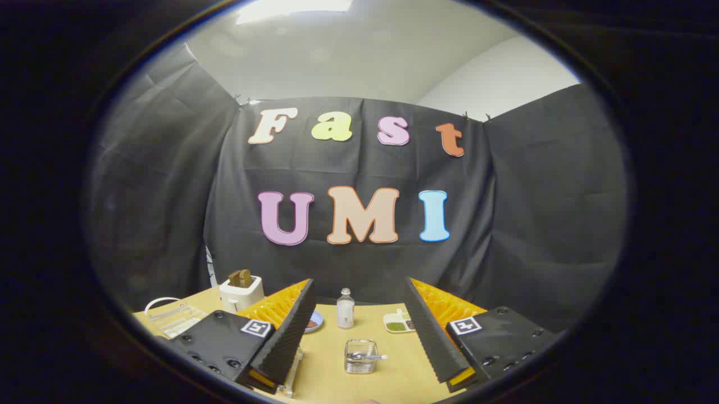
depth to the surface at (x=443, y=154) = 99.6 centimeters.
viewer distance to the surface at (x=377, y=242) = 88.4 centimeters.
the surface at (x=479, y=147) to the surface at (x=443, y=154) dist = 33.8 centimeters.
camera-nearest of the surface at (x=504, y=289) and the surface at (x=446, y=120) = The surface at (x=504, y=289).
